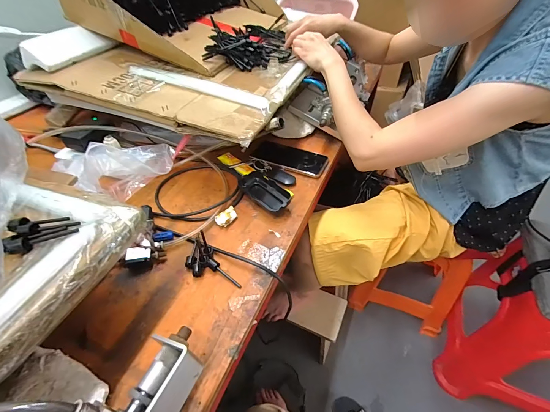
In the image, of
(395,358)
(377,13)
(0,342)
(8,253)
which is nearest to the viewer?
(0,342)

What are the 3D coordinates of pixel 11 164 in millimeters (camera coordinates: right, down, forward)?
(-294, -47, 312)

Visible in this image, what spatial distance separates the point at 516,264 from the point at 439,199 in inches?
14.75

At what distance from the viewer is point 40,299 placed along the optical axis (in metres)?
0.243

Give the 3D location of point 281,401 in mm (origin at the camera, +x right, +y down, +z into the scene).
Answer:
(19, 606, 863)

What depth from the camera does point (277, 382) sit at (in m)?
0.937

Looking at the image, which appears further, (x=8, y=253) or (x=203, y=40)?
(x=203, y=40)

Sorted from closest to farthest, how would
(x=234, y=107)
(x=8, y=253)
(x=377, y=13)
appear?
(x=8, y=253), (x=234, y=107), (x=377, y=13)

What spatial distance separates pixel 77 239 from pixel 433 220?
64.8 cm

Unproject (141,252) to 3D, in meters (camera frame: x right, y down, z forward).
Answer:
(-0.203, 0.071, 0.424)

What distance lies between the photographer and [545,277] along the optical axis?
0.648 m

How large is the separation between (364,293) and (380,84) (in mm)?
1469

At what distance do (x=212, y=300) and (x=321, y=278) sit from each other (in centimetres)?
33.0

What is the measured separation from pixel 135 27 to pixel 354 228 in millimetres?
624

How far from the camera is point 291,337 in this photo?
1017mm

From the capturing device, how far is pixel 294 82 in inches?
23.27

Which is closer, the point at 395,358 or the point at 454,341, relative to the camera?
the point at 454,341

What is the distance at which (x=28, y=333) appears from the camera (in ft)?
0.768

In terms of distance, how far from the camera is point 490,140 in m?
0.503

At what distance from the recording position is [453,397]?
0.897 m

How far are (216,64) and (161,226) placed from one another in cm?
38.6

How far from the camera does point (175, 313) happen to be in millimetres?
381

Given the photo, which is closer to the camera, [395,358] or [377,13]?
[395,358]
